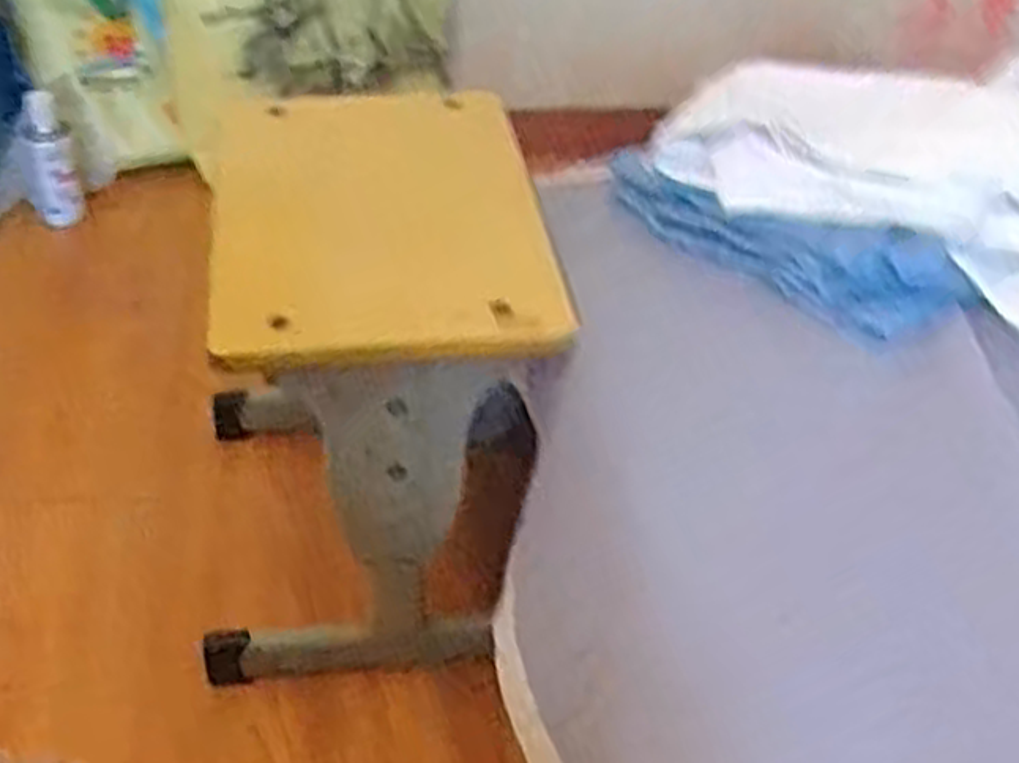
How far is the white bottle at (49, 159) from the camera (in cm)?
145.3
